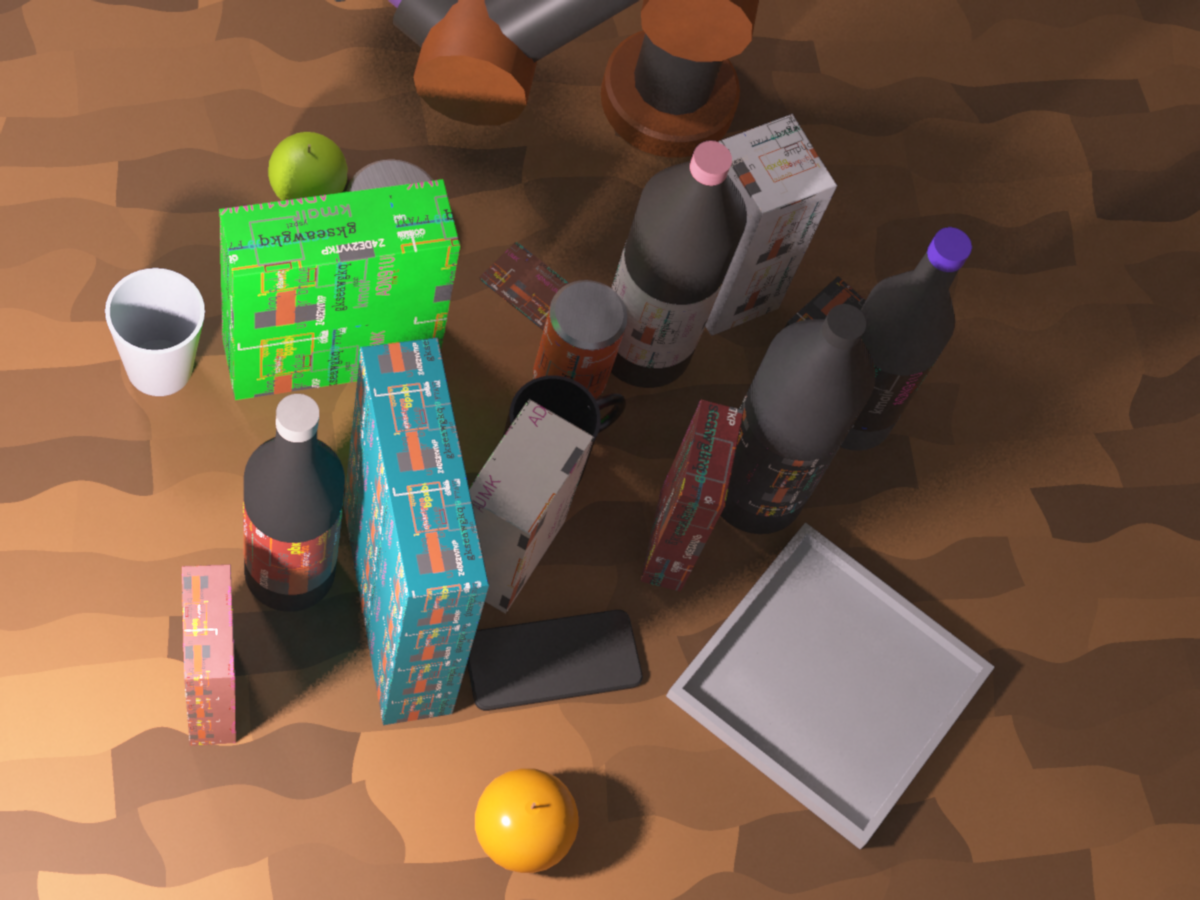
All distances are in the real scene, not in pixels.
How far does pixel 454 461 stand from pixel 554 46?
460 millimetres

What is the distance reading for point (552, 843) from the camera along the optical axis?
163.2 centimetres

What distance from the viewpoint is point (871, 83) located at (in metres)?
2.064

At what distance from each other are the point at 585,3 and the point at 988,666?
655mm

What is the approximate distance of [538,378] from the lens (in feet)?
5.807

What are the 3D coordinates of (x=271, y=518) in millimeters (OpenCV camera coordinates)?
(-246, 51, 1578)

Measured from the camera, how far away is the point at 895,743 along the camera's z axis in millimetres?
1776

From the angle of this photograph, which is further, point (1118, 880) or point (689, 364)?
point (689, 364)

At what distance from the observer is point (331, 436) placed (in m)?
1.819

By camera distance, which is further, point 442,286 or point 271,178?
point 271,178

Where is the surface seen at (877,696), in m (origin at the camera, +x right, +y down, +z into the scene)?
(0.236, 0.209, 1.791)

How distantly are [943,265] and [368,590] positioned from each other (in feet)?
1.713

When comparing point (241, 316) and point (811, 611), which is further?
point (811, 611)

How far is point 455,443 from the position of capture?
150.7 centimetres

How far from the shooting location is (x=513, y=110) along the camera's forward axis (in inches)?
71.42

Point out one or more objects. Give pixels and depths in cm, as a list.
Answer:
- bottle (907, 334): 171.0 cm

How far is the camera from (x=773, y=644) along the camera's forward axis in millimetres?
1797

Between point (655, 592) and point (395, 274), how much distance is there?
0.357 metres
